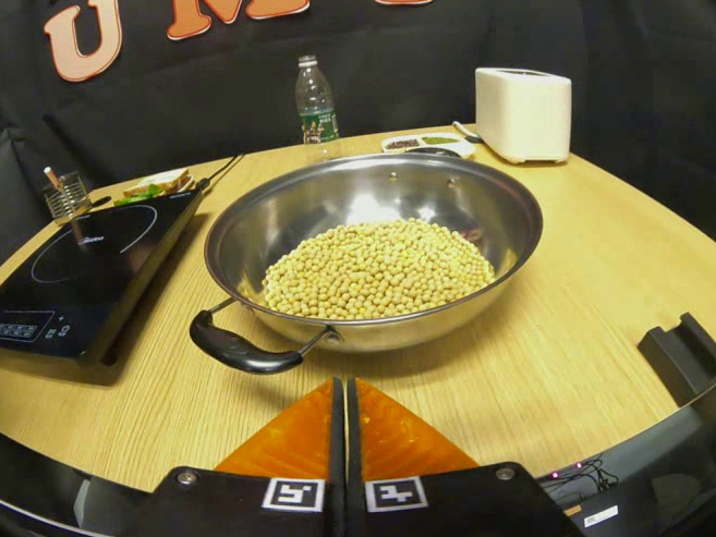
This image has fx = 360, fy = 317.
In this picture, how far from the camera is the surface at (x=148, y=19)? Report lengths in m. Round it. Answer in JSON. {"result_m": 0.51}
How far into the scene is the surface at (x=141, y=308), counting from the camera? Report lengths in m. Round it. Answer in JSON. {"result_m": 0.31}
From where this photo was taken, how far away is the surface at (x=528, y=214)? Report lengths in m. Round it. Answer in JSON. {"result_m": 0.24}
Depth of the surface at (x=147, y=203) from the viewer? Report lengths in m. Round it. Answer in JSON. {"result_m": 0.43}
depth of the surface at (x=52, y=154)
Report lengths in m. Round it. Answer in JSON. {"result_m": 0.70}
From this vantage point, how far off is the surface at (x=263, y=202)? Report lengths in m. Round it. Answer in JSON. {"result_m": 0.32}
